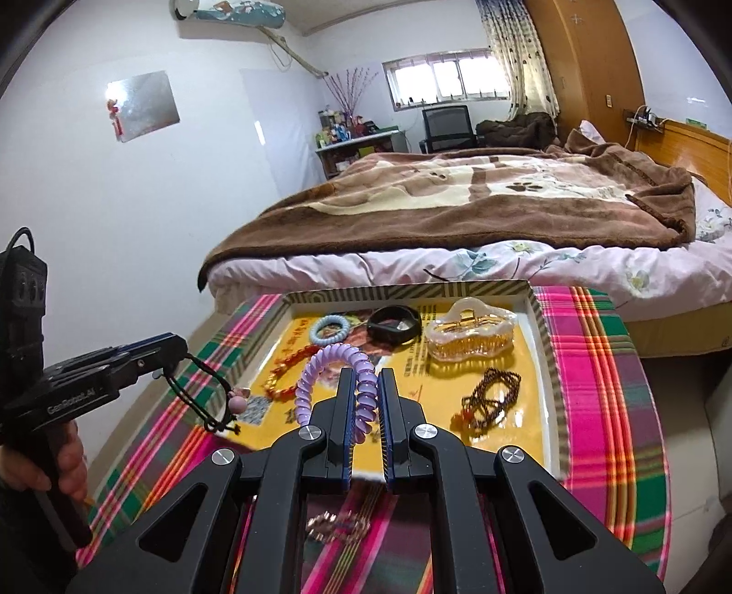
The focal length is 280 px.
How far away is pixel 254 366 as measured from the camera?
32.0cm

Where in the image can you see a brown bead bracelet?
(492, 402)

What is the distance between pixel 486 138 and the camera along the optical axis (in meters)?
1.805

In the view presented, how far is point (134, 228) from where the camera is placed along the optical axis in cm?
95.9

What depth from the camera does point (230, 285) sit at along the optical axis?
0.741 metres

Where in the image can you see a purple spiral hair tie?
(327, 365)

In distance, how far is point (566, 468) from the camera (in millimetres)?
122

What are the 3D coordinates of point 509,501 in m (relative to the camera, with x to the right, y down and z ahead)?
(0.035, 0.047, 0.049)

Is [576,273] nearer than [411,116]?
Yes

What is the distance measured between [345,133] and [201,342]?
2114mm

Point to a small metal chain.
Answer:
(334, 526)

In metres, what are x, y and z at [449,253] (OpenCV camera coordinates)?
(0.171, -0.107, 0.537)

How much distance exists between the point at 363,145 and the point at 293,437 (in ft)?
8.700

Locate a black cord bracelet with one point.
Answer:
(211, 393)

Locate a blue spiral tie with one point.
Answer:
(330, 330)

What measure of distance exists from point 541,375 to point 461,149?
93.97 inches

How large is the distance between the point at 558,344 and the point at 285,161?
2195 millimetres

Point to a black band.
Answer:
(394, 326)

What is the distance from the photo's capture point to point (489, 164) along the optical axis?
1203 mm

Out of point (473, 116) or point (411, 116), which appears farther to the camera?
point (411, 116)

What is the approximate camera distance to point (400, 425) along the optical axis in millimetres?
82

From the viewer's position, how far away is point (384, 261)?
1.902ft
